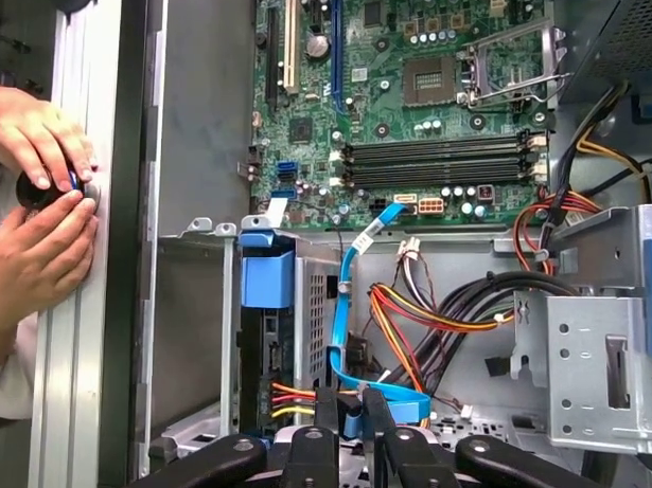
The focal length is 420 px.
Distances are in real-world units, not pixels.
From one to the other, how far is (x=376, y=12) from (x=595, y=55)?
18.2 centimetres

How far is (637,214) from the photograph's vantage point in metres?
0.168

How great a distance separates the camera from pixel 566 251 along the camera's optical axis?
0.272 metres

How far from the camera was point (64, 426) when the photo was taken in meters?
0.442

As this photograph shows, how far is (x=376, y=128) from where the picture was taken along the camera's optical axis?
350 millimetres

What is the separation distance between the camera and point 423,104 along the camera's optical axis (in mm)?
339

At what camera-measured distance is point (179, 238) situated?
242mm

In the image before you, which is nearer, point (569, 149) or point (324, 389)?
point (324, 389)

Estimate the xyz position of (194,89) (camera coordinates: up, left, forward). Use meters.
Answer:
(0.114, 0.097, 0.308)

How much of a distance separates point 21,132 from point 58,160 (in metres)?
0.040

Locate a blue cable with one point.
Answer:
(340, 317)

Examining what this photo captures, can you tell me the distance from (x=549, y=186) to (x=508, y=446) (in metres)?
0.253

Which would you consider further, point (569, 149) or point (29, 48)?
point (29, 48)

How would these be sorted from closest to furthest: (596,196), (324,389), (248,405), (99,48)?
(324,389) → (248,405) → (596,196) → (99,48)

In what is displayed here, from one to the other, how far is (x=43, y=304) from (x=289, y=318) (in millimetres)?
363

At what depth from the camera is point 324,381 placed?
26.5cm

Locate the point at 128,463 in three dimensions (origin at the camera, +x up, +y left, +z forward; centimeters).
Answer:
(-11.4, 10.3, 21.4)

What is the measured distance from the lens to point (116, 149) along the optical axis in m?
0.230
